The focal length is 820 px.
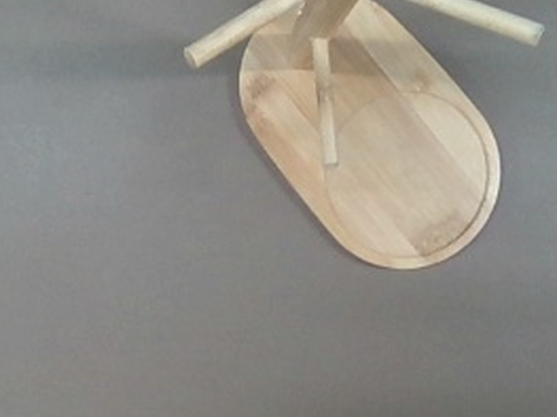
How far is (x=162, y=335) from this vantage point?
0.612 m

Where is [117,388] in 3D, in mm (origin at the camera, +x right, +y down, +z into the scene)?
(-123, 137, 609)

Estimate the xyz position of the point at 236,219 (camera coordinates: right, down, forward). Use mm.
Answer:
(-32, 9, 617)

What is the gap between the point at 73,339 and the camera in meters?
0.607

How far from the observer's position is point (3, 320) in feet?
1.976

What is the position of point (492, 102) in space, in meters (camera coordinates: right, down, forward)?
(0.156, -0.075, 0.631)

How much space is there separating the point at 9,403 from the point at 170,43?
29.5 centimetres

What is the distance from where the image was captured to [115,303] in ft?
1.999

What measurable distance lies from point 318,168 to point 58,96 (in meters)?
0.197

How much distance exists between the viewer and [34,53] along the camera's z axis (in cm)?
60.5

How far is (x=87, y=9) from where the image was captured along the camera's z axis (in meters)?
0.608

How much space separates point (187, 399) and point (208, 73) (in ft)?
0.799

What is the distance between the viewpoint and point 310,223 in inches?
24.44

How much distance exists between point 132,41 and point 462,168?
25.7 centimetres

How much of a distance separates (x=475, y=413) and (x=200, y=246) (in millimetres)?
248

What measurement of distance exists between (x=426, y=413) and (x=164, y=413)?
0.203 meters

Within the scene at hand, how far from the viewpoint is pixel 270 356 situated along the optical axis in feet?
2.029

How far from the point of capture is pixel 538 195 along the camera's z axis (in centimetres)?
63.4
